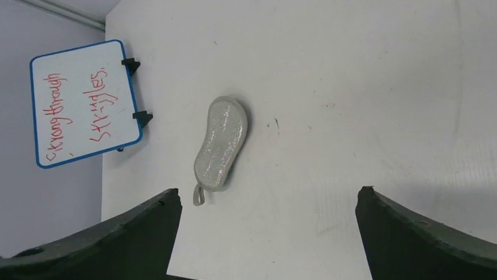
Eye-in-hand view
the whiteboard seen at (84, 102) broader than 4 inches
Yes

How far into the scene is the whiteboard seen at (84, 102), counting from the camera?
25.9 inches

